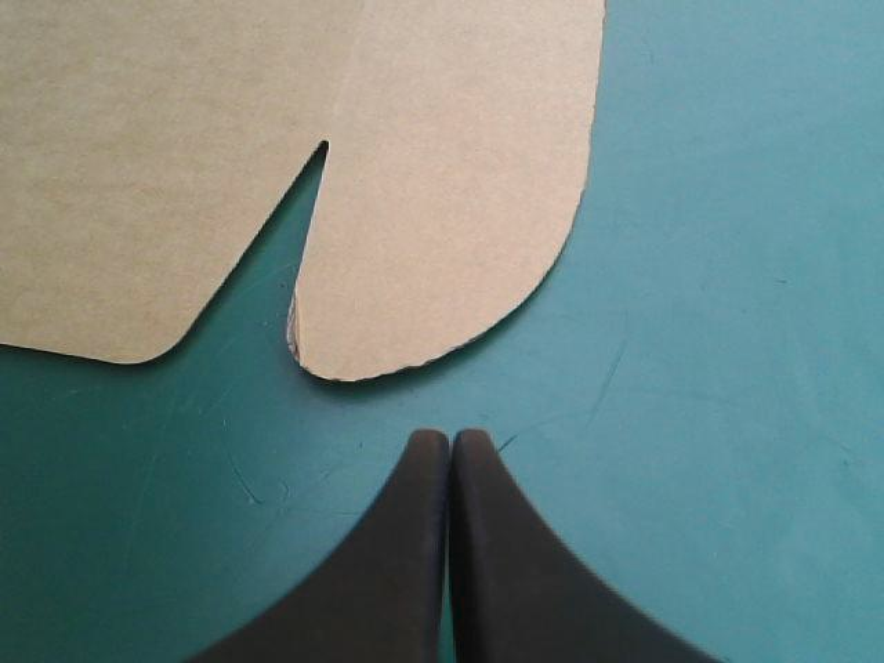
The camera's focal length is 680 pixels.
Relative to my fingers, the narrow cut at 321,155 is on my left.
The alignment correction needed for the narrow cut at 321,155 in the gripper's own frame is 47mm to the left and 33mm up.
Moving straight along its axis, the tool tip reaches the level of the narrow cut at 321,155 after 158mm.
